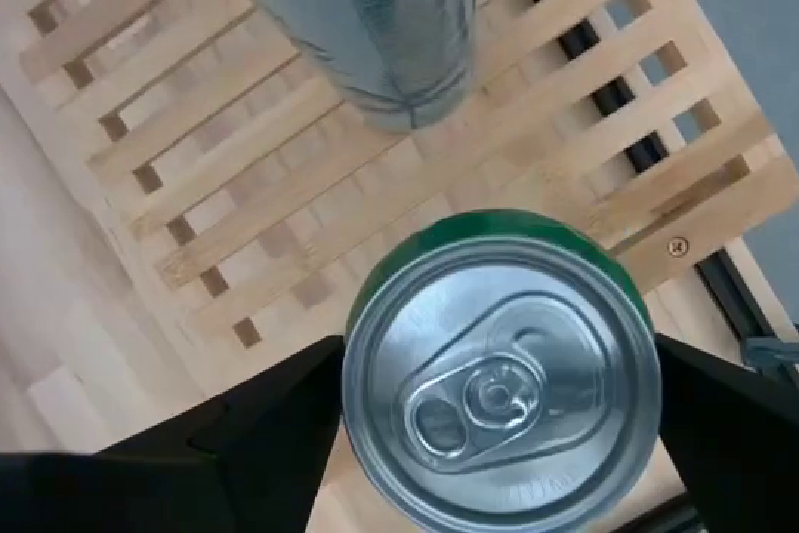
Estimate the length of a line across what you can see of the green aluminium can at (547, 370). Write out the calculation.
True size: about 5.7 cm
Opposite edges: (344, 370), (659, 370)
Apparent size = 659 - 344 = 315 px
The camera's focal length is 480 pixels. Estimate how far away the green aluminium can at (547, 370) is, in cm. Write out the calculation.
Distance = focal length * true size / apparent size = 480 * 5.7 / 315 = 8.7 cm
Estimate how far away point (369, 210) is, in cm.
20.5
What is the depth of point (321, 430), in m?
0.091
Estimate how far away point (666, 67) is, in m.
0.201
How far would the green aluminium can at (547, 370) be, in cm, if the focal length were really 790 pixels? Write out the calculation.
Distance = focal length * true size / apparent size = 790 * 5.7 / 315 = 14.3 cm
